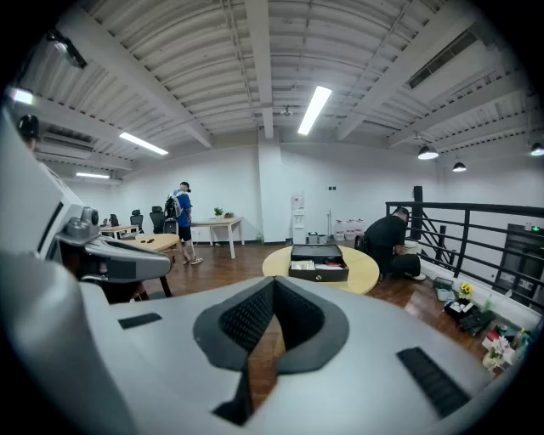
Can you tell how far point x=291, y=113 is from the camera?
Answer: Maybe 1675 millimeters.
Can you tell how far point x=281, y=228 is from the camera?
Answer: Maybe 3078 millimeters.
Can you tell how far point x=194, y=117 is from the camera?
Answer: Maybe 1985 millimeters.
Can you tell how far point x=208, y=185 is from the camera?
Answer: Maybe 3156 millimeters.
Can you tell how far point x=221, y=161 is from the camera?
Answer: Maybe 3092 millimeters.
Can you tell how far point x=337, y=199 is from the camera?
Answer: Maybe 3119 millimeters.
